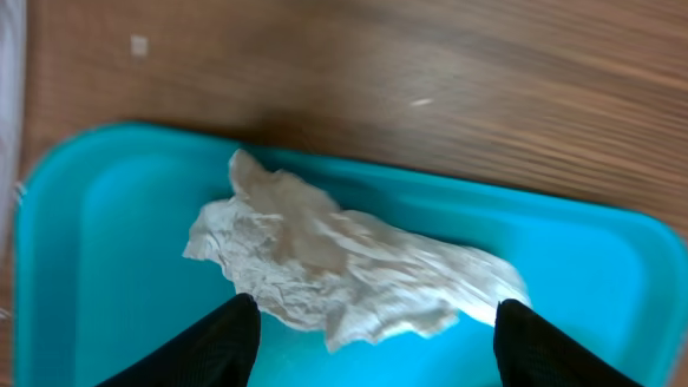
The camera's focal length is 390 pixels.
(1) how far do the fingers have to go forward to get to the white napkin at pixel (349, 277)
Options: 2.5 cm | 5.4 cm
Solution: 5.4 cm
(2) The white napkin at pixel (349, 277) sideways from the fingers: how far?
Solution: 1.1 cm to the left
